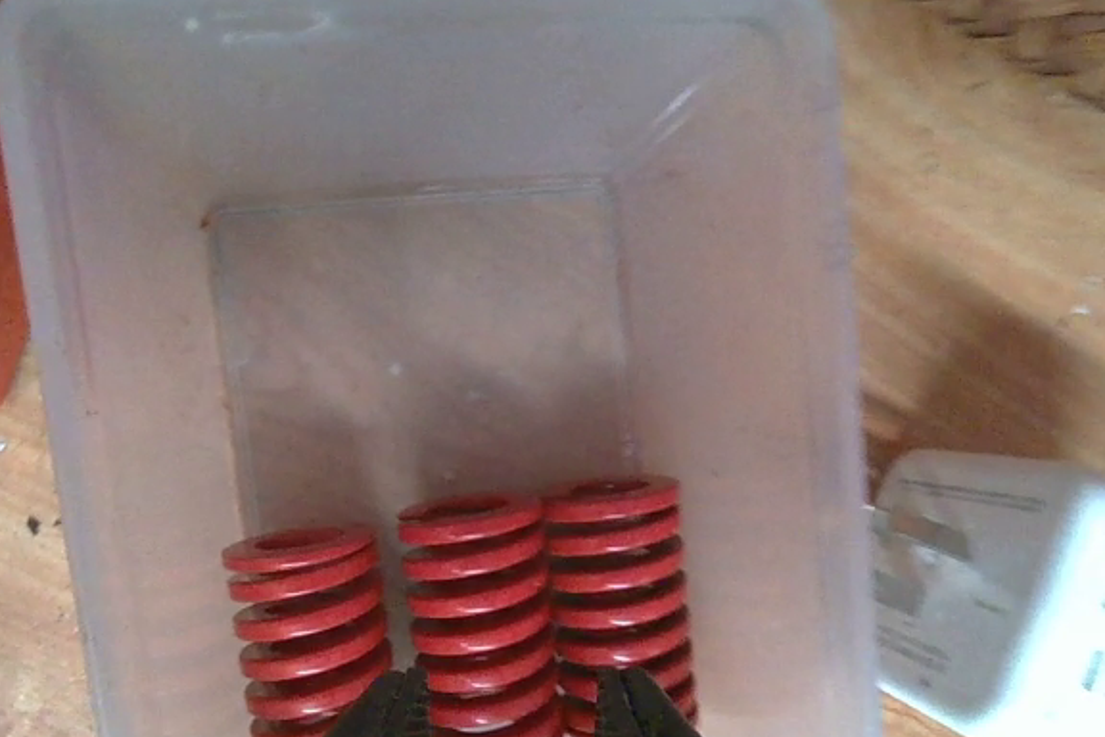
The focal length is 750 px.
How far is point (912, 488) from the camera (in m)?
0.18
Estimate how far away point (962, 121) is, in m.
0.19
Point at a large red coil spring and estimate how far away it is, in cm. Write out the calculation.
Location: (612, 528)
Edge pixels: (553, 614), (683, 602)
Size in the image = sqrt((683 - 553)^2 + (614 - 602)^2) = 131 px
Physical size ≈ 2.6 cm
Depth = focal length * physical size / size in the image = 750 * 2.6 / 131 = 14.9 cm
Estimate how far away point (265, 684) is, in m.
0.14
